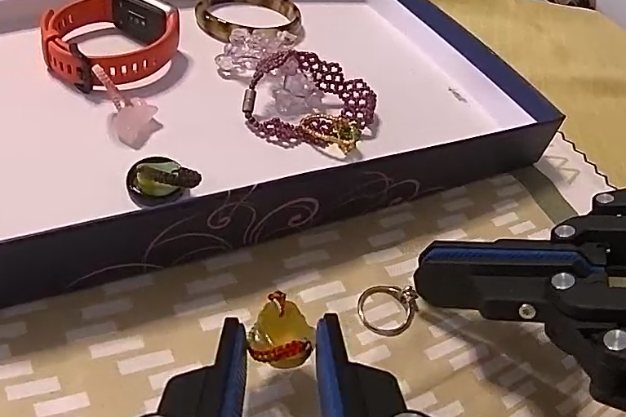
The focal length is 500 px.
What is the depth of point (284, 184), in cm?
15.4
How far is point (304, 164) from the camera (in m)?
0.207
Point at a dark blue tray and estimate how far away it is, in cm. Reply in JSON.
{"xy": [77, 262], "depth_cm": 13.8}
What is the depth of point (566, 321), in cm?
11.1
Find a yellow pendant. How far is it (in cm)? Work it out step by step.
Location: (279, 331)
Endpoints: (270, 366), (298, 307)
Span in the image = √((298 − 270)² + (366 − 307)²) = 65 px
Physical span ≈ 1.7 cm
Depth = focal length × physical span / span in the image = 500 × 1.7 / 65 = 13.1 cm
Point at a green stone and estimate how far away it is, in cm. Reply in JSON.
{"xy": [153, 185], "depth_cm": 17.3}
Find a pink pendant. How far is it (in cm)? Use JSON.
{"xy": [132, 125], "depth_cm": 19.6}
